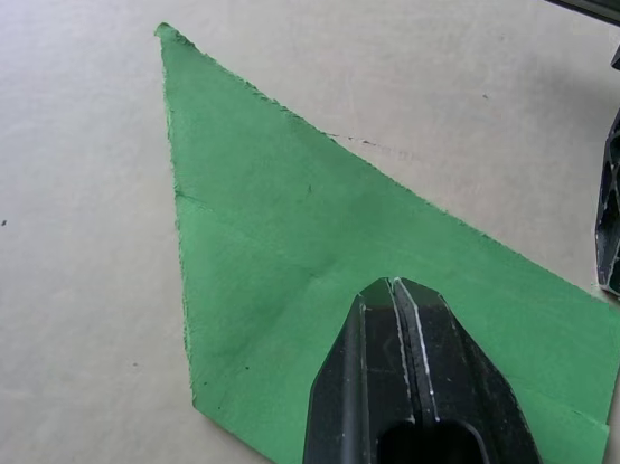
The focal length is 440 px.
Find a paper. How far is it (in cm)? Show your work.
Location: (289, 223)
Edge pixels: (259, 451), (419, 199)
Apparent size = √((419 − 259)² + (451 − 199)²) = 299 px
Actual size ≈ 7.1 cm
Depth = focal length × actual size ÷ apparent size = 440 × 7.1 ÷ 299 = 10.4 cm
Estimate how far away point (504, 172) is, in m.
0.12
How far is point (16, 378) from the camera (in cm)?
8.5
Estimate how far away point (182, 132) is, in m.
0.11
